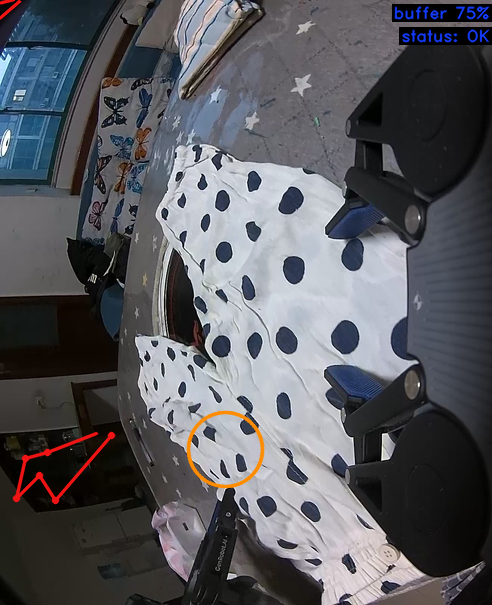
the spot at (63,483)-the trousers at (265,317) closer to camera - The trousers at (265,317).
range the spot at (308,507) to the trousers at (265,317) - 6.4 in.
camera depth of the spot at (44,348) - 87.2 in.
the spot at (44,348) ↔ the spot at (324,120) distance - 121.9 in.
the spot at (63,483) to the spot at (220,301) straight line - 190.3 in.
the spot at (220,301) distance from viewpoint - 11.0 in.
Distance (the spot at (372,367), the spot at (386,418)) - 3.7 in.
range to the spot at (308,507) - 7.0 in.
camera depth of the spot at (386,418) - 2.6 in.
